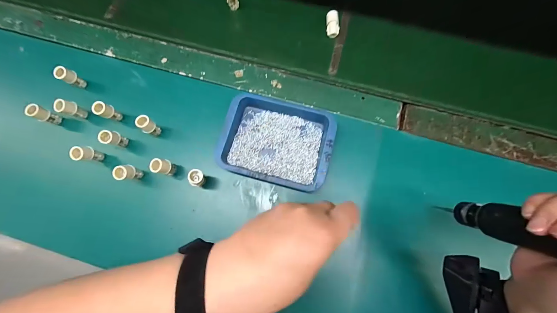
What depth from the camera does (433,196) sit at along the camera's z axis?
335 mm

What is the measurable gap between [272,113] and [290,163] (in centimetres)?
8.4

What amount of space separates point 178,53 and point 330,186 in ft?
1.084

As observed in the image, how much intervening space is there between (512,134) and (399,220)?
220 millimetres

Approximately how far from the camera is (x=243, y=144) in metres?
0.359

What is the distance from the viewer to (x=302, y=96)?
0.381 m

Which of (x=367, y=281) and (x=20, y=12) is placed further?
(x=20, y=12)

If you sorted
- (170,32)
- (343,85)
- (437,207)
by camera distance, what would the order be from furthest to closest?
(170,32)
(343,85)
(437,207)

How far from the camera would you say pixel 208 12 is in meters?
0.494

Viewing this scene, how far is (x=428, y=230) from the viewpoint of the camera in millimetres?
328

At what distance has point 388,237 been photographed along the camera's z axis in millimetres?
344

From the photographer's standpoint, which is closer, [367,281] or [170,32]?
[367,281]

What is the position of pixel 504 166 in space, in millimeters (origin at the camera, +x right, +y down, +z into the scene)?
(291, 13, 310)

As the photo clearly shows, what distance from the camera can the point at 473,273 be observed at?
0.724ft

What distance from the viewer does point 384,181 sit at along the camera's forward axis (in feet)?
1.174

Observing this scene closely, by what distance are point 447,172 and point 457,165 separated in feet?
0.051

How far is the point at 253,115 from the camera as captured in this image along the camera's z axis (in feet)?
1.222

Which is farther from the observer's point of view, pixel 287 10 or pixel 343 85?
pixel 287 10

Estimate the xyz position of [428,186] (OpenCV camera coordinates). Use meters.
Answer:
(0.214, 0.043, 0.342)

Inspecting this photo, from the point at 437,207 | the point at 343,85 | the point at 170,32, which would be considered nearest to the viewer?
the point at 437,207

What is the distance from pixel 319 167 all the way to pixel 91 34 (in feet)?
1.470

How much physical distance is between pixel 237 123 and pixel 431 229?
0.312 m

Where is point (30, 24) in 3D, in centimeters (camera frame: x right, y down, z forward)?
(-43.5, -23.2, 42.2)
